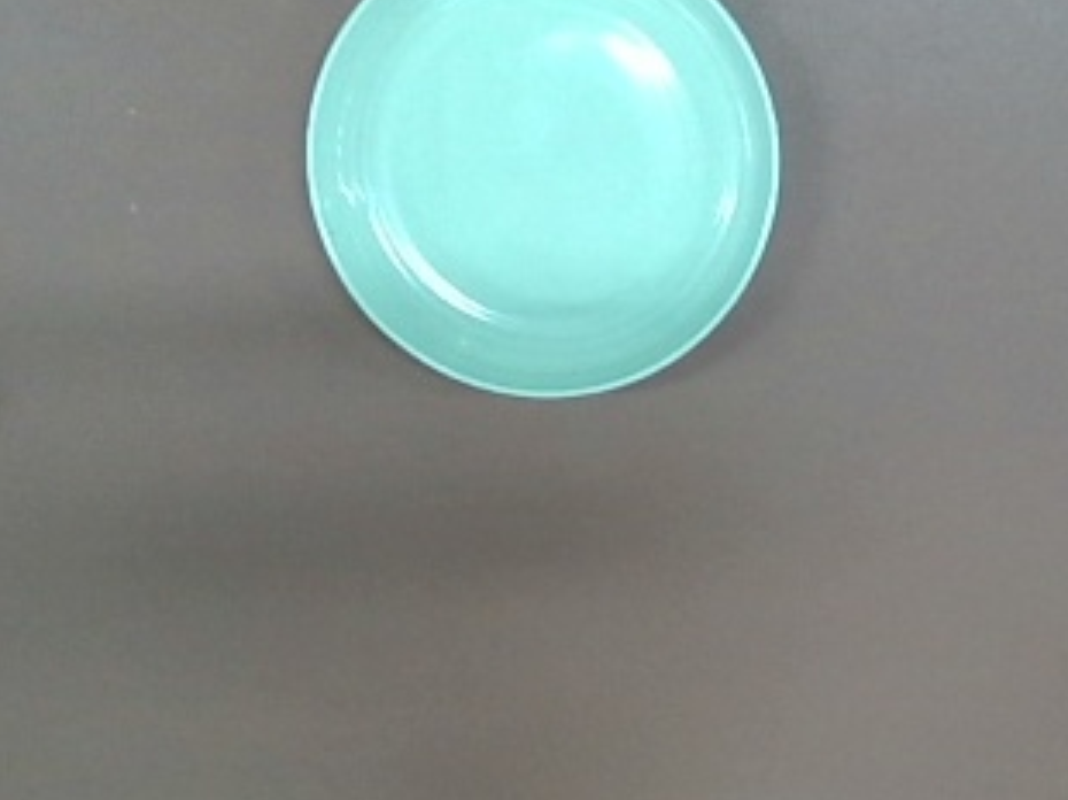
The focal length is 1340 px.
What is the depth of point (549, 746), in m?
0.638
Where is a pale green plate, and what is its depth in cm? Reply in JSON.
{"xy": [546, 132], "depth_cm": 57.7}
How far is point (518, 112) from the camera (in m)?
0.575
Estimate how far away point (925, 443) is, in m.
0.605
